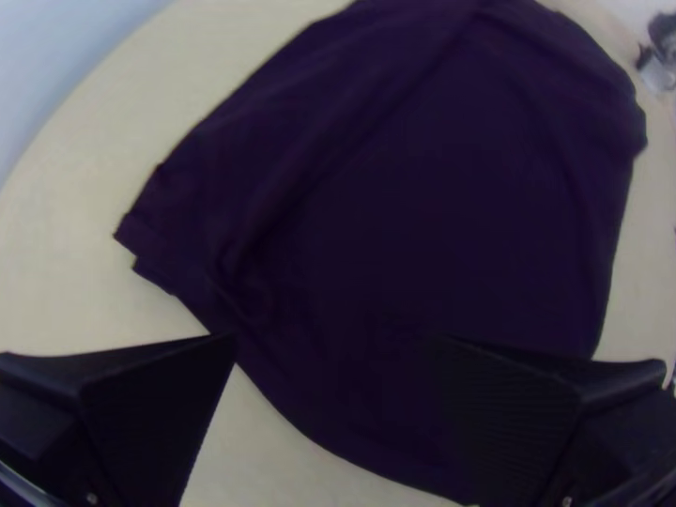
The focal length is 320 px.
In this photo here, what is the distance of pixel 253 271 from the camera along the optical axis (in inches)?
7.65

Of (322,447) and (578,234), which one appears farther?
(578,234)

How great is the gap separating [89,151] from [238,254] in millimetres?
216

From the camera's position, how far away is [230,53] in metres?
0.270

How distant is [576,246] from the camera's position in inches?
8.00

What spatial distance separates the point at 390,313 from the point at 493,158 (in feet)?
0.469

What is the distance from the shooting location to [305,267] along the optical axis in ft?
0.652

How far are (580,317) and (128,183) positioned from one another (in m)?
0.378

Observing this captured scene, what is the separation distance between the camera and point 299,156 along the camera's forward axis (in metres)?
0.208

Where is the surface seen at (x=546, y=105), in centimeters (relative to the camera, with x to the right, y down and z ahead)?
(19.7, -14.0, 23.6)

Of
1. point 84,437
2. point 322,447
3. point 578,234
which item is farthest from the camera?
point 578,234

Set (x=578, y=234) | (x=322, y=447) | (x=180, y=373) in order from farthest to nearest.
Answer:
(x=578, y=234) > (x=322, y=447) > (x=180, y=373)

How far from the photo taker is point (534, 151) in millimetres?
223

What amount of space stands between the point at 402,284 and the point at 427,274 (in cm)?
1.8

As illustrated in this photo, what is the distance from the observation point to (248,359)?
0.611 feet

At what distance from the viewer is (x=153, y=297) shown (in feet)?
0.661

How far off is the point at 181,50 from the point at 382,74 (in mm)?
227

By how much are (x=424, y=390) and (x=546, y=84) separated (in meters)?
0.307

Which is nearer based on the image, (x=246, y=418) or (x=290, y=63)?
(x=246, y=418)

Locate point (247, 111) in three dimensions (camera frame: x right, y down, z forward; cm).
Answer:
(-6.7, -10.7, 21.9)

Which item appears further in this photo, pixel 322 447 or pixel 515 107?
pixel 515 107

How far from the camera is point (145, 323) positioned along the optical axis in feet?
0.644

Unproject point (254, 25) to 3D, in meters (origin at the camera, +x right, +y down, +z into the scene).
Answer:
(-0.089, -0.251, 0.284)
